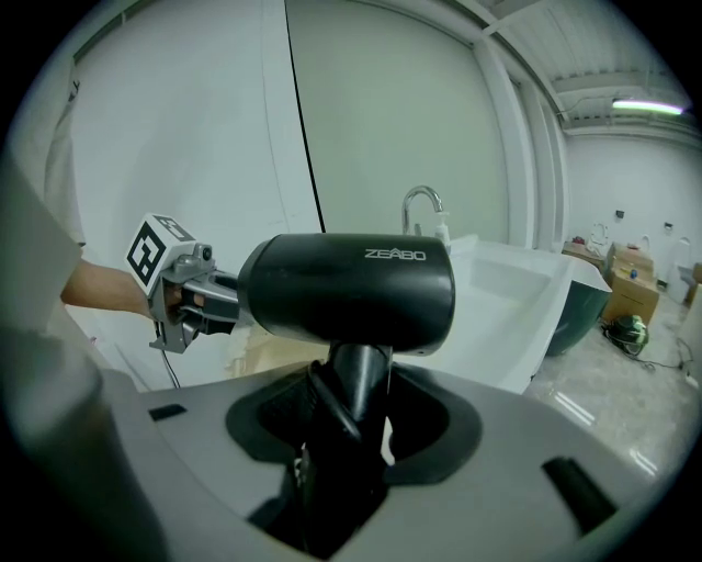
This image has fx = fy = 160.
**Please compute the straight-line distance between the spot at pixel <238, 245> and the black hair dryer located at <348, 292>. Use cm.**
approx. 49.4cm

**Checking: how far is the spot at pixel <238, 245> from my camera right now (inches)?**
approx. 17.0in

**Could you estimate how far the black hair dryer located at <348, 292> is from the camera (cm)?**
approx. 9.1cm

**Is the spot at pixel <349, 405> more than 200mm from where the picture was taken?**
no

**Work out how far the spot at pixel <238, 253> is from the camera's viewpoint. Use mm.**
approx. 437mm

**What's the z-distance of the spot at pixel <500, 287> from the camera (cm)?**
approx. 49.2cm

